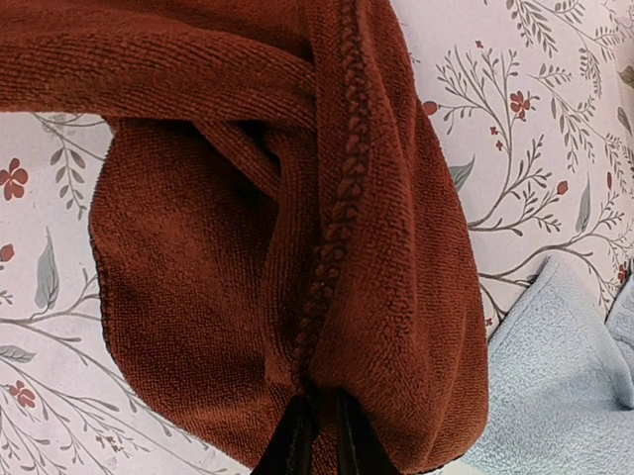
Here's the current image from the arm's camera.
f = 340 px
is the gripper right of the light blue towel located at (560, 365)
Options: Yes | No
No
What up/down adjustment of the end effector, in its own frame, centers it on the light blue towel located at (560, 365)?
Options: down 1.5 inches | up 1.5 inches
down 1.5 inches
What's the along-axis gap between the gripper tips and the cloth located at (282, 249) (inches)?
0.7 inches
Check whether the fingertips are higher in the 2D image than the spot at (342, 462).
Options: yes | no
yes
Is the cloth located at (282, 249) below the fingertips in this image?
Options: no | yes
no
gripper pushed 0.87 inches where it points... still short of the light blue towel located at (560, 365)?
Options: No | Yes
Yes
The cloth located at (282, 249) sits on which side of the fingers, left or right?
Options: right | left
left
